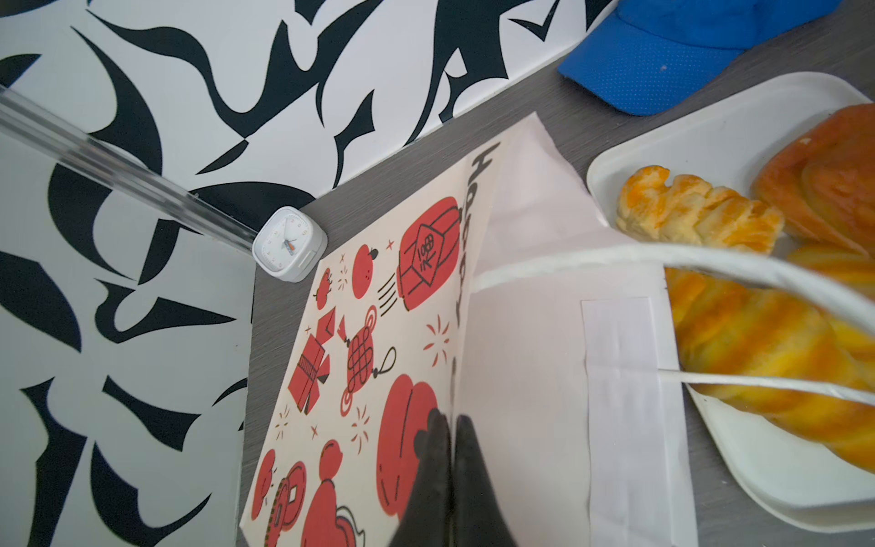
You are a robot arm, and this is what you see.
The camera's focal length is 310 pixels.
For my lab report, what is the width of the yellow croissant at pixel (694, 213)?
0.052 meters.

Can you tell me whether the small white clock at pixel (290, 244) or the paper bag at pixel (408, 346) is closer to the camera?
The paper bag.

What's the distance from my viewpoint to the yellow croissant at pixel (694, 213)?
0.242 meters.

